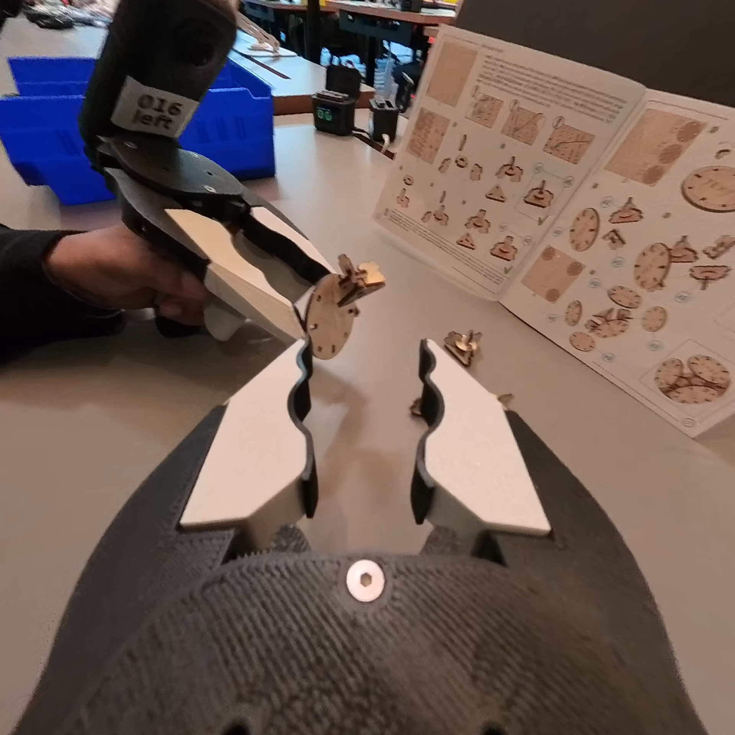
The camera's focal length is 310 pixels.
Operator: Work out which of the spot at pixel x=13, y=575 and the spot at pixel x=716, y=500 is closer to the camera.
Robot: The spot at pixel x=13, y=575
Operator: Measure how far the spot at pixel x=716, y=500 and the spot at pixel x=698, y=314 are from each other.
Robot: Approximately 0.122 m
Operator: what depth is the spot at pixel x=379, y=307 at
Robot: Approximately 0.294 m
Operator: Let me know the depth of the spot at pixel x=698, y=314.
Robot: Approximately 0.211 m
Operator: What distance separates the spot at pixel x=84, y=125 from the camera?
Robot: Approximately 0.174 m
Operator: Is the spot at pixel x=691, y=193 less than 0.1 m away from where the picture was taken?
Robot: No
